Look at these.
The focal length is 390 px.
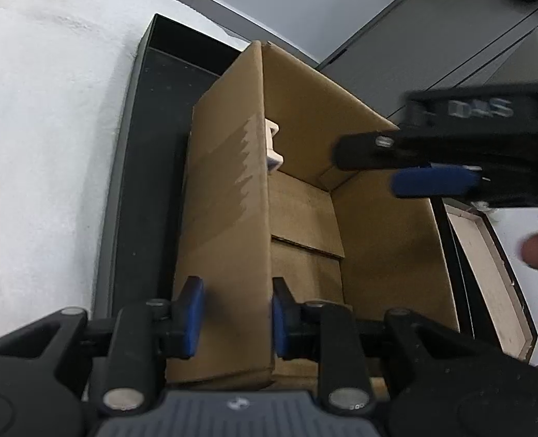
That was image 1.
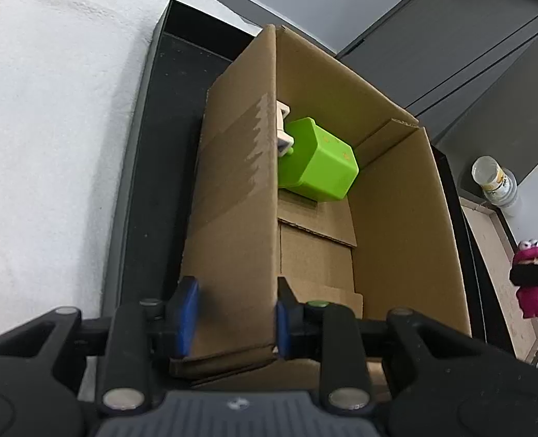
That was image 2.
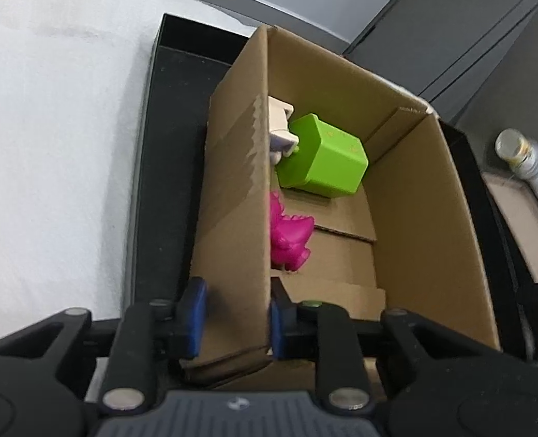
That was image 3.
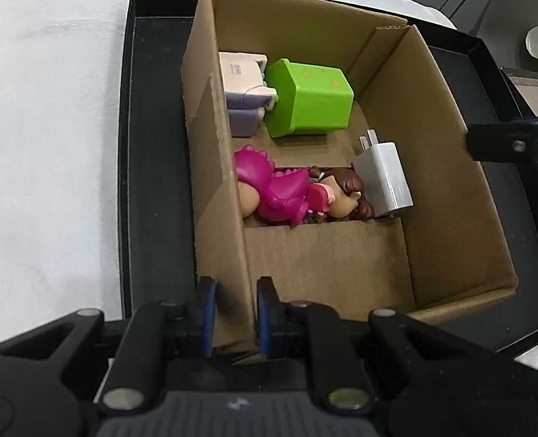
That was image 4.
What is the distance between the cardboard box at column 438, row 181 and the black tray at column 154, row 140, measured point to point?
They're about 20.0 cm apart.

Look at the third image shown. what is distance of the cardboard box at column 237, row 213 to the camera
Estimated at 17.3 cm.

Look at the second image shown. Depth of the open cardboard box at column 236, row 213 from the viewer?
The depth is 17.8 cm.

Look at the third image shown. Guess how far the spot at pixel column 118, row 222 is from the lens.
Depth: 22.0 cm.

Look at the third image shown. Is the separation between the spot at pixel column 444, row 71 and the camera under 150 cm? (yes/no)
yes

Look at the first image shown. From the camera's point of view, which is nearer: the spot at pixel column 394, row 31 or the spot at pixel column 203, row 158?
the spot at pixel column 203, row 158

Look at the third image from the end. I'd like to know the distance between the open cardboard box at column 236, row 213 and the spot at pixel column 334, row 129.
Looks like 15.4 cm.

